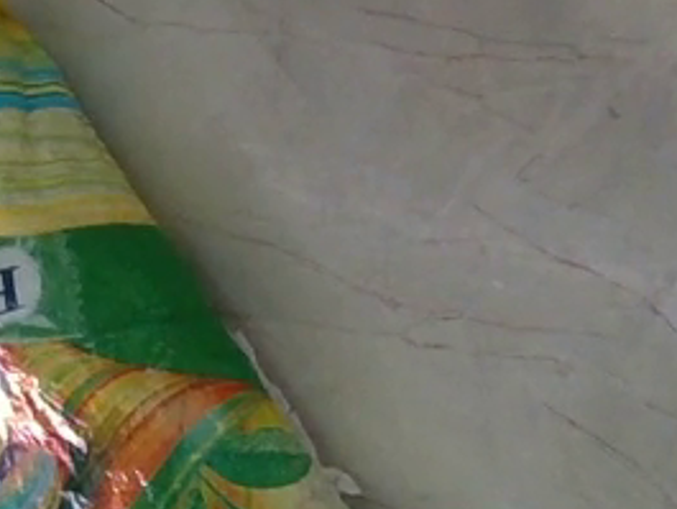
Operator: Please estimate how far the spot at (606, 39) lies from the spot at (205, 26). Use mm. Tell me briefly.
Robot: roughly 58mm
Operator: In this photo, does the spot at (205, 26) lie less than 300mm from the point the shot was taken from?
Robot: yep
Operator: How far apart, point to point, are the spot at (330, 85) and the spot at (3, 292) in mm? Tell me briefly.
Robot: Roughly 56mm.
Operator: What's the straight distance from the spot at (205, 277) over to the spot at (315, 177) in mm? Tell me briefly.
Robot: Roughly 29mm in a straight line.
Operator: Quick one: depth of the spot at (606, 39) in mm? Tell me briefly.
Robot: Depth: 125mm.
Operator: Between the spot at (205, 277) and the spot at (330, 85), which is at greater depth? Answer in a sentence.
Robot: The farther one is the spot at (205, 277).
Operator: Let me know the depth of the spot at (3, 292). Use mm. Answer in a sentence.
Robot: The depth is 147mm.
Operator: Looking at this photo, what's the depth of the spot at (256, 139) in mm? Answer in a sentence.
Robot: It's 151mm away.
